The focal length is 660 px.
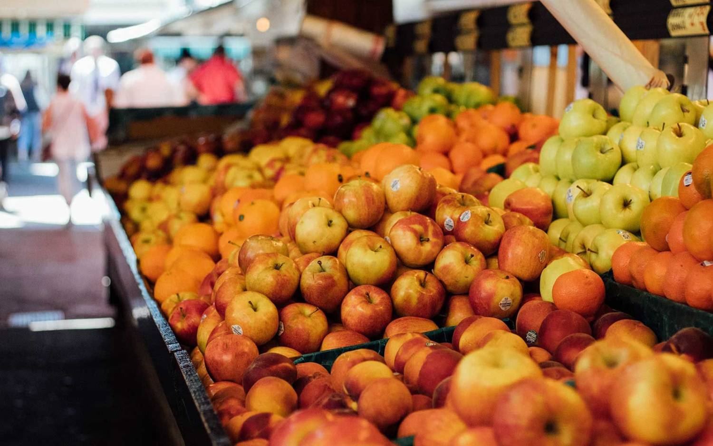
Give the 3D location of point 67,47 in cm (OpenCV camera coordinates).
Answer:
(-738, -448, 1695)

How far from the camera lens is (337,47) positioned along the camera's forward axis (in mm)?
5410

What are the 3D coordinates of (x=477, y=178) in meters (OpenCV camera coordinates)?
(0.53, -0.19, 2.91)

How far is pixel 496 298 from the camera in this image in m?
1.86

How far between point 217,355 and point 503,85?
15.3ft

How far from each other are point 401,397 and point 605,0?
7.60 feet

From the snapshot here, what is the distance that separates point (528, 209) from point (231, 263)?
1.08m

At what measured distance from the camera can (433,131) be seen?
350cm

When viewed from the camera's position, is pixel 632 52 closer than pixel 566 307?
No

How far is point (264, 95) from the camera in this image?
6.35 meters

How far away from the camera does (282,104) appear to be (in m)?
5.48

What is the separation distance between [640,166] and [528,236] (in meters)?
0.57

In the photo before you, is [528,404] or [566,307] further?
[566,307]

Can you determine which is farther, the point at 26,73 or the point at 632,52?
the point at 26,73

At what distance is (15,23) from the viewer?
1647 cm

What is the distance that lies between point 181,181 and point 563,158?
239 cm

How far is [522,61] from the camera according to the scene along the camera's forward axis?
4305mm

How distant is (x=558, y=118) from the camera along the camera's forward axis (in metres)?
4.07

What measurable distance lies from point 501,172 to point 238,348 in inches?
71.0

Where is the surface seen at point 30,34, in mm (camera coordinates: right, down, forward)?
(-8227, -4753, 16766)

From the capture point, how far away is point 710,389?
113 centimetres

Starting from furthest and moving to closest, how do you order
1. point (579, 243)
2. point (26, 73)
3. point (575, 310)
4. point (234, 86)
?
1. point (26, 73)
2. point (234, 86)
3. point (579, 243)
4. point (575, 310)

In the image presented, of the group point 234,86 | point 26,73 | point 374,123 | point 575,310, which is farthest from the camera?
point 26,73
